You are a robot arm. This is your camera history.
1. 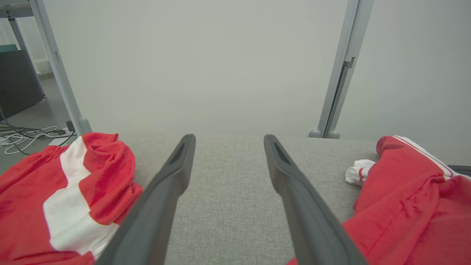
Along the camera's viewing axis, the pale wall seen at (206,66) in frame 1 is 24.1 in out.
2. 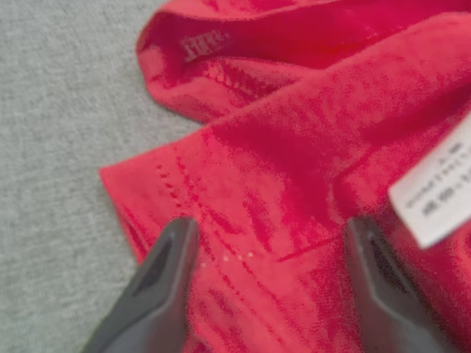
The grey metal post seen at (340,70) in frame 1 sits 22.8 in from the camera.
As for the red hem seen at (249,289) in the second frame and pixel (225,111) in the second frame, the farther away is pixel (225,111) in the second frame.
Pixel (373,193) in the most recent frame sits 3.8 in from the camera.
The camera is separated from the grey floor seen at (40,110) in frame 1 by 55.9 in.
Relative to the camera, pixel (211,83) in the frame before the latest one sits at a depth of 25.1 in.
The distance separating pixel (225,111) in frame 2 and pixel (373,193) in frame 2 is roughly 1.8 in.
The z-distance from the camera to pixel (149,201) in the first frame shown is 2.5 in.
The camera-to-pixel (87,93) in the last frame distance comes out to 5.2 in.
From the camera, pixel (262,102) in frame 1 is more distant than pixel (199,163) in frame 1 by 13.9 in.
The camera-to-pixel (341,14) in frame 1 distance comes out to 19.8 in.
